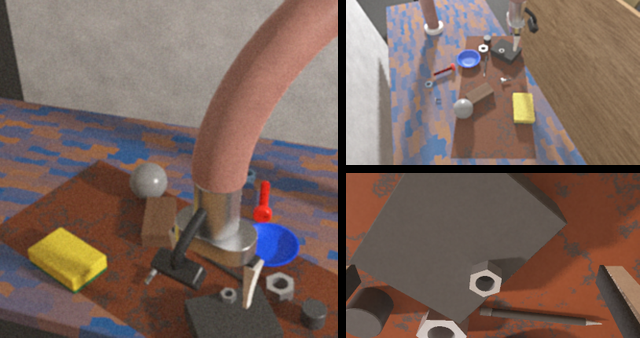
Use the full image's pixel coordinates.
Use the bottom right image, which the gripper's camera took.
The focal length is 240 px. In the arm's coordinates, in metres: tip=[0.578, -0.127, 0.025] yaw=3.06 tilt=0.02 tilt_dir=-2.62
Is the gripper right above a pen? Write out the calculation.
Pen: pixel (536, 317)
Where the gripper would land: (484, 214)
Error right in the picture ≈ 0.041 m
Error up in the picture ≈ -0.113 m
Picture right, in the arm's axes = (cos(yaw), sin(yaw)) = (cos(3.06), sin(3.06)) = (-0.997, 0.082)
Picture up, in the arm's axes = (-sin(yaw), cos(yaw)) = (-0.082, -0.997)
Move = error right · picture right + error up · picture up = 0.041 · (-0.997, 0.082) + (-0.113) · (-0.082, -0.997) = (-0.032, 0.116) m
New position = tip + move = (0.578, -0.127) + (-0.032, 0.116) = (0.546, -0.011) m
Length of the move = √((-0.032)² + 0.116²) = 0.120 m
Lined up (within 0.02 m)? 0.120 ≥ 0.02, so no
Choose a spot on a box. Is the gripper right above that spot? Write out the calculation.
Box: pixel (456, 221)
Where the gripper would land: (484, 214)
Error right in the picture ≈ -0.017 m
Error up in the picture ≈ -0.004 m
Picture right, in the arm's axes = (cos(yaw), sin(yaw)) = (cos(3.06), sin(3.06)) = (-0.997, 0.082)
Picture up, in the arm's axes = (-sin(yaw), cos(yaw)) = (-0.082, -0.997)
Move = error right · picture right + error up · picture up = -0.017 · (-0.997, 0.082) + (-0.004) · (-0.082, -0.997) = (0.017, 0.003) m
New position = tip + move = (0.578, -0.127) + (0.017, 0.003) = (0.595, -0.124) m
Length of the move = √(0.017² + 0.003²) = 0.017 m
Lined up (within 0.02 m)? 0.017 < 0.02, so yes
